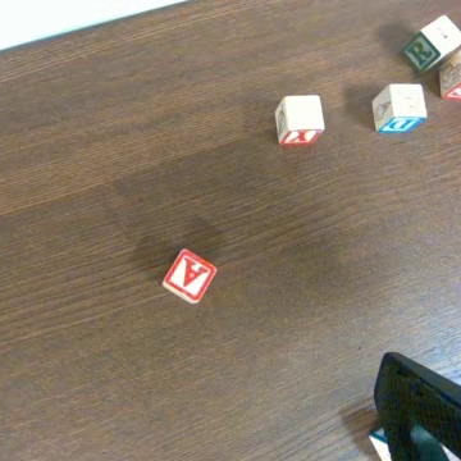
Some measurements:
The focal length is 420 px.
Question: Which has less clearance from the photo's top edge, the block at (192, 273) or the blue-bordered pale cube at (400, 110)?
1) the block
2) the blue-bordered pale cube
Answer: 2

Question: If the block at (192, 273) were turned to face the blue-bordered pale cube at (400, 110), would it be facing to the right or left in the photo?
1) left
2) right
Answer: 2

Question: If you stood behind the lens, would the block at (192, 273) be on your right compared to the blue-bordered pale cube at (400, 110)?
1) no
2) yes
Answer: 1

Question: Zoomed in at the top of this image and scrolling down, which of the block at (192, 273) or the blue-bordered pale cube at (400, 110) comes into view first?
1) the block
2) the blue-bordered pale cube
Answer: 2

